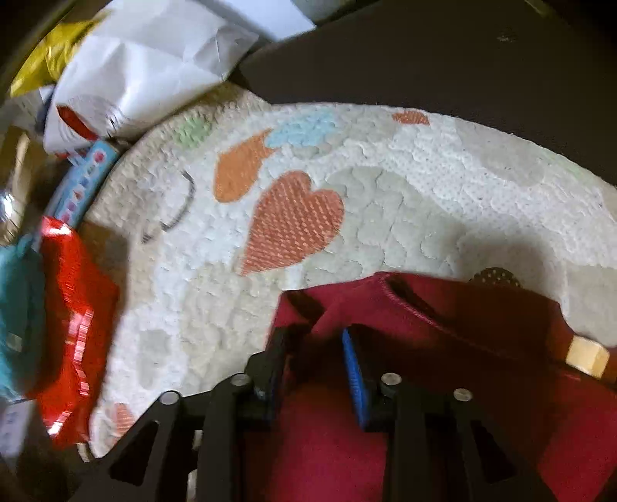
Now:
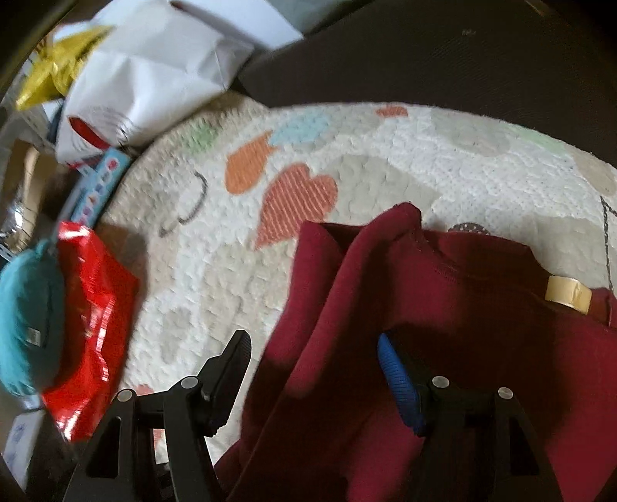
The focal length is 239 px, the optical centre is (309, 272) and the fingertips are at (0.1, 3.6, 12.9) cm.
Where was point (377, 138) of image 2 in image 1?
[394, 148]
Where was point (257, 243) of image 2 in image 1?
[243, 266]
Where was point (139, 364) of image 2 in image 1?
[118, 382]
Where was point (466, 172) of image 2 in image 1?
[498, 203]
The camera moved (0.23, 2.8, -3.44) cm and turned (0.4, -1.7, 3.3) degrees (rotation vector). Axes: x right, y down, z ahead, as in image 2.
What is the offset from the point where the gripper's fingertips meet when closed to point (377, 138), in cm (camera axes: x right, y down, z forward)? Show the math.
Same point in image 1: (394, 148)
Lens distortion: large, but it has little effect on this depth
With the camera's turn undone = (394, 148) rotated by (-0.4, 1.7, -3.3) degrees = (394, 144)
Parallax in x = 394 - 377 = 17 px
Pixels from centre = 394 - 309 = 85 px
Depth = (focal length * move right - pixels from centre * move ahead) / parallax = (239 * 0.23 - 85 * (-3.44)) / 17 = (54.97 - (-292.4)) / 17 = 347.37 / 17 = 20.4 cm
Right of the camera ~ 6.7 cm
Down from the camera ~ -13.4 cm
Offset = (right, down, depth) - fingertips = (6.7, -13.4, 20.4) - (0.1, 3.6, 12.9) = (6.6, -17.0, 7.5) cm
If I closed now, would that point be between the fingertips? no
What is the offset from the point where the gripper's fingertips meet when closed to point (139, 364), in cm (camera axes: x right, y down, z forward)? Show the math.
Same point in image 1: (118, 382)
Lens distortion: too large to triangulate
Depth ~ 24.2 cm
Right of the camera ~ -22.7 cm
Down from the camera ~ 12.3 cm
Offset = (right, down, depth) - fingertips = (-22.7, 12.3, 24.2) - (0.1, 3.6, 12.9) = (-22.8, 8.7, 11.3) cm
If I closed now, would that point be between the fingertips? no
